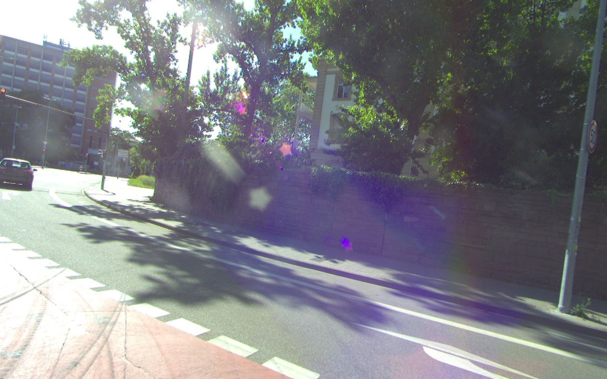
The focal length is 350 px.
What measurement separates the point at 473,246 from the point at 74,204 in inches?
638

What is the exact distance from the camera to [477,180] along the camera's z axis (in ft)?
38.4

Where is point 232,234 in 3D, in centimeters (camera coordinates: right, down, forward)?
(-242, 148, 1195)

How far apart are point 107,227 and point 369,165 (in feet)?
30.5

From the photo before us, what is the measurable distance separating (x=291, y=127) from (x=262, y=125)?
19.8 m

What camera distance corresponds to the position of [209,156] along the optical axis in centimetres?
1849

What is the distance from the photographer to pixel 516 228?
365 inches

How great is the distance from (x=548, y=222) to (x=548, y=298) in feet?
6.49

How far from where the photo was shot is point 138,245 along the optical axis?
842cm

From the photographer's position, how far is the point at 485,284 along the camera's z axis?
8.63m

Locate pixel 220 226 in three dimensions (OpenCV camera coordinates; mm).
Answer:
(-3252, 1391, 13753)

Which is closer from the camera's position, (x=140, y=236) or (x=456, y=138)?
(x=140, y=236)

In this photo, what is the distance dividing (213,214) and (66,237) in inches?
292

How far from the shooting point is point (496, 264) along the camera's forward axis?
370 inches

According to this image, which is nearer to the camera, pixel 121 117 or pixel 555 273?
pixel 555 273

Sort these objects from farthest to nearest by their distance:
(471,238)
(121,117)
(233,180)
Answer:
1. (121,117)
2. (233,180)
3. (471,238)

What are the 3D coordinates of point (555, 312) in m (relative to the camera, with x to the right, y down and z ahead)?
(4.88, 2.30, 6.79)

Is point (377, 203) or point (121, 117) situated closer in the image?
point (377, 203)

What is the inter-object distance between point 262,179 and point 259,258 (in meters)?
5.03

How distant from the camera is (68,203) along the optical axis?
1559 centimetres

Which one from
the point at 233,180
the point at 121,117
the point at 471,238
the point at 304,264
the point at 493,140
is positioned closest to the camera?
the point at 304,264

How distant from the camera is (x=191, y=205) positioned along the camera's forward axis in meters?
16.5

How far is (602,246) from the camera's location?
27.6 feet
